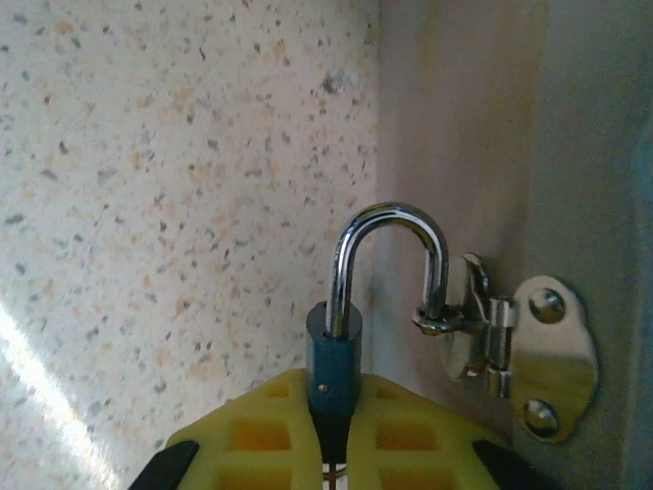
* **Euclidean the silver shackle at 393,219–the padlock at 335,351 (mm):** 27
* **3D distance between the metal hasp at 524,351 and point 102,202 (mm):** 105
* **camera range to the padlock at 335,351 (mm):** 75
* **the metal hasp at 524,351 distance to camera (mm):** 59
